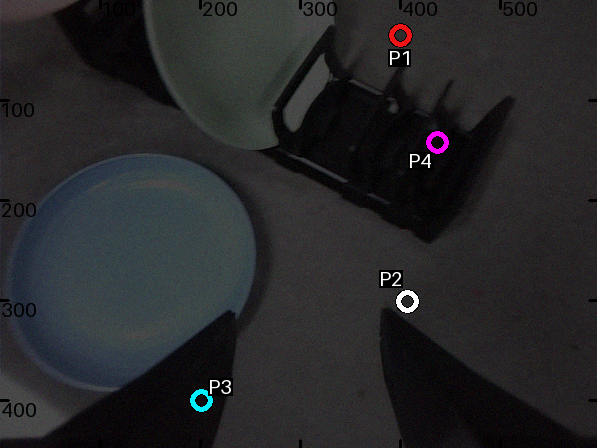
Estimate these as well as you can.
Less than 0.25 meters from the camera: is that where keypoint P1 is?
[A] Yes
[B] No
[B]
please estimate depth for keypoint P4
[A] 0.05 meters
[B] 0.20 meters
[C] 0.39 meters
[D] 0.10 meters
[C]
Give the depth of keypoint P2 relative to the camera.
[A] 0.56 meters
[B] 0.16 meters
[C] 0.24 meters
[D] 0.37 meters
[D]
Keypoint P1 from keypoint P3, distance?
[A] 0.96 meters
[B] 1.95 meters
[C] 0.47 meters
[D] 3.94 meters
[C]
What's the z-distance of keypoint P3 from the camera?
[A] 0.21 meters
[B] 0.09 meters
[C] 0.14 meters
[B]
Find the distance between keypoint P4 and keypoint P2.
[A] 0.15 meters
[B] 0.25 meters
[A]
